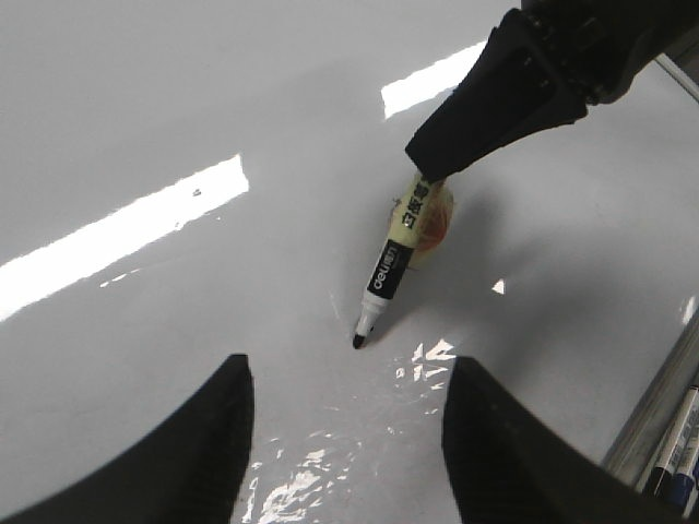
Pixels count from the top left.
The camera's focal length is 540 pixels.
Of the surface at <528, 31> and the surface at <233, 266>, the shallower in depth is the surface at <528, 31>.
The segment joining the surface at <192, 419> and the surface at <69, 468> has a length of 13.7 centimeters.
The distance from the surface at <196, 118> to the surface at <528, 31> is 16.7 centimeters.
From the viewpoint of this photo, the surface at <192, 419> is 8.4 centimeters away.
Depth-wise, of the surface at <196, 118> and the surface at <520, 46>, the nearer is the surface at <520, 46>.
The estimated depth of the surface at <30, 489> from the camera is 18.1 centimeters.
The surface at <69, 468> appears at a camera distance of 18.8 centimeters.
